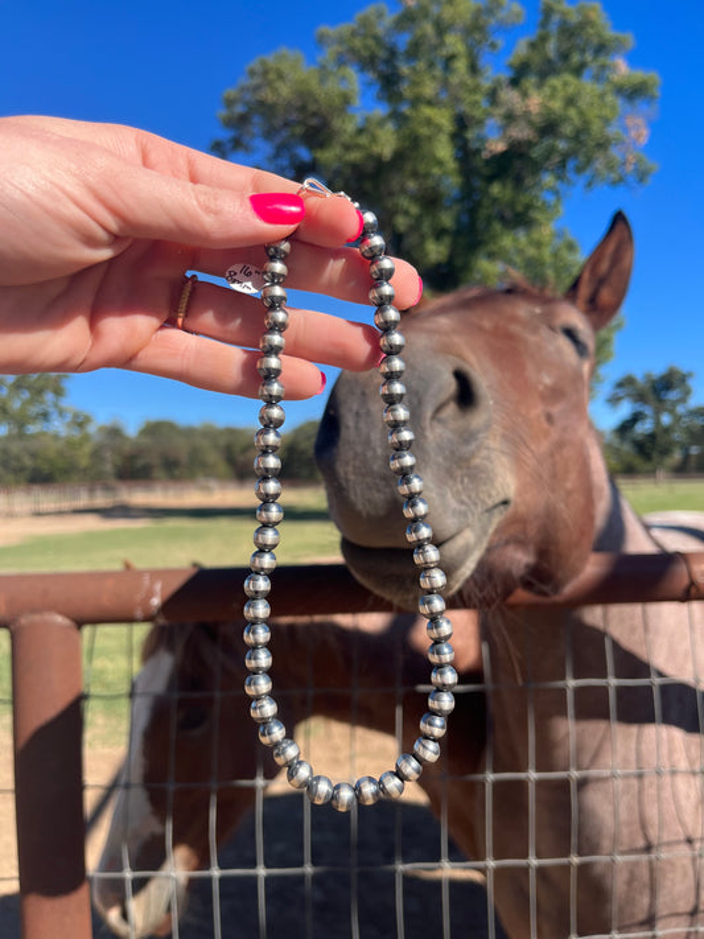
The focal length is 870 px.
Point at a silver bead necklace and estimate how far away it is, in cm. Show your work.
Pixel: (275, 518)
Edges: (322, 185), (354, 803)
Span in the image = sqrt((354 - 322)^2 + (803 - 185)^2) = 619 px
True span ≈ 19.5 cm
Distance from the camera = focal length * true span / span in the image = 870 * 19.5 / 619 = 27.4 cm
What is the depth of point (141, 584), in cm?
34.2
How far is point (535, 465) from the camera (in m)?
0.38
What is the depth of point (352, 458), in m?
0.32
